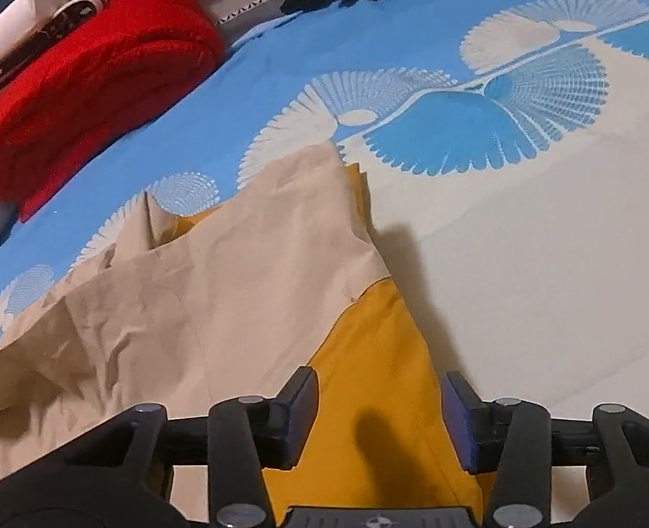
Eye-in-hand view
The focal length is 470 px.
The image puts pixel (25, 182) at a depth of 865 millimeters.
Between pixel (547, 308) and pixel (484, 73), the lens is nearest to pixel (547, 308).
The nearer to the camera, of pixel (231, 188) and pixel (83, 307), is pixel (83, 307).
